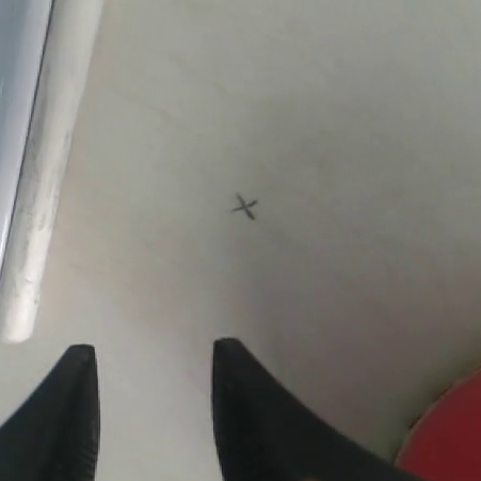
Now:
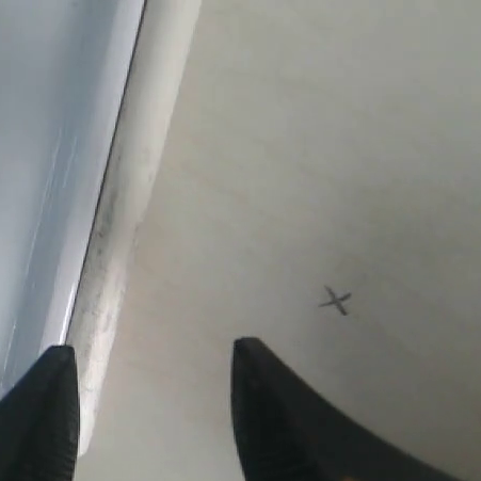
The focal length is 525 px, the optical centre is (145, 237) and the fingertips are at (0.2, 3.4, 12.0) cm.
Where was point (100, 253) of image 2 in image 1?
[34, 158]
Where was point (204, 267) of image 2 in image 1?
[128, 174]
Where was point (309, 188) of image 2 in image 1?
[222, 105]
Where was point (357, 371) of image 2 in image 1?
[264, 270]
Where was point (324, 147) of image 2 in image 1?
[235, 68]
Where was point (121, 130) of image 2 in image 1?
[48, 47]
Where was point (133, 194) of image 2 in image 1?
[63, 104]
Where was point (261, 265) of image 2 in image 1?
[180, 174]
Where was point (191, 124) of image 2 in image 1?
[115, 42]
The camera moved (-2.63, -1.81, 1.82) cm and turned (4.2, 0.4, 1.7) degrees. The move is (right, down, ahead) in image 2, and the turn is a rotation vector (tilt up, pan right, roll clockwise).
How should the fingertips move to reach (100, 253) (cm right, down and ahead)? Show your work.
Same point in image 1: (34, 158)
Lens distortion: small
Without the rotation = (34, 158) rotated by (-4.2, -0.4, -1.7) degrees = (29, 200)
Parallax in x = 29 − 100 = -71 px
Pixels from centre = 29 − 145 = -116 px
Depth = (focal length × move right − pixels from centre × move ahead) ÷ parallax = (525 × (-2.63) − (-116) × 1.82) ÷ (-71) = (-1380.75 − (-211.12)) ÷ (-71) = -1169.63 ÷ (-71) = 16.5 cm
Right of the camera = (x − centre x) × depth ÷ focal length = (100 − 145) × 16.5 ÷ 525 = -1.4 cm
Down from the camera = (y − centre y) × depth ÷ focal length = (253 − 237) × 16.5 ÷ 525 = 0.5 cm
Offset = (right, down, depth) − fingertips = (-1.4, 0.5, 16.5) − (0.2, 3.4, 12.0) = (-1.6, -2.9, 4.5) cm
Between the fingers? no
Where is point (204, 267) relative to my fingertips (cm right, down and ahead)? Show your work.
Same point in image 1: (128, 174)
Lens distortion: small
Without the rotation = (128, 174) rotated by (-4.2, -0.4, -1.7) degrees = (123, 213)
Parallax in x = 123 − 204 = -81 px
Pixels from centre = 123 − 145 = -22 px
Depth = (focal length × move right − pixels from centre × move ahead) ÷ parallax = (525 × (-2.63) − (-22) × 1.82) ÷ (-81) = (-1380.75 − (-40.04)) ÷ (-81) = -1340.71 ÷ (-81) = 16.6 cm
Right of the camera = (x − centre x) × depth ÷ focal length = (204 − 145) × 16.6 ÷ 525 = 1.9 cm
Down from the camera = (y − centre y) × depth ÷ focal length = (267 − 237) × 16.6 ÷ 525 = 0.9 cm
Offset = (right, down, depth) − fingertips = (1.9, 0.9, 16.6) − (0.2, 3.4, 12.0) = (1.7, -2.5, 4.6) cm
Between the fingers? no
